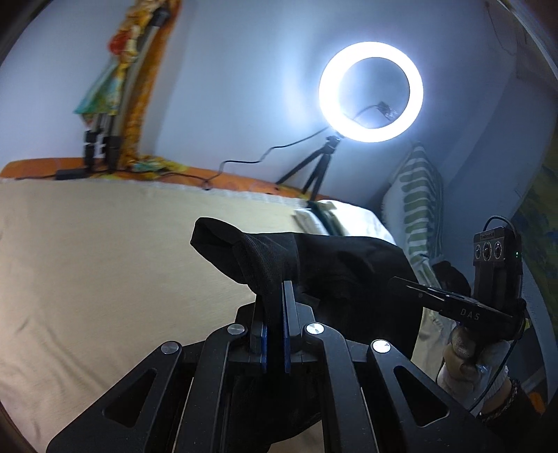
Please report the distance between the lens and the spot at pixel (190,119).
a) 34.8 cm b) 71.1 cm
a
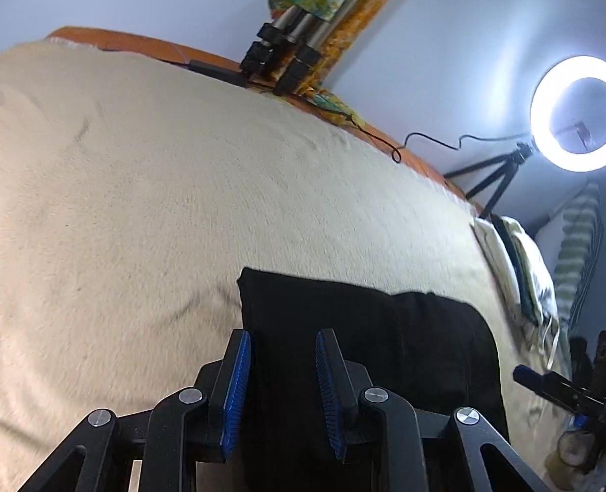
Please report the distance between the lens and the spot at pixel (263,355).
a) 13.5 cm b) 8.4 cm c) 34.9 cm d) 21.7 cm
a
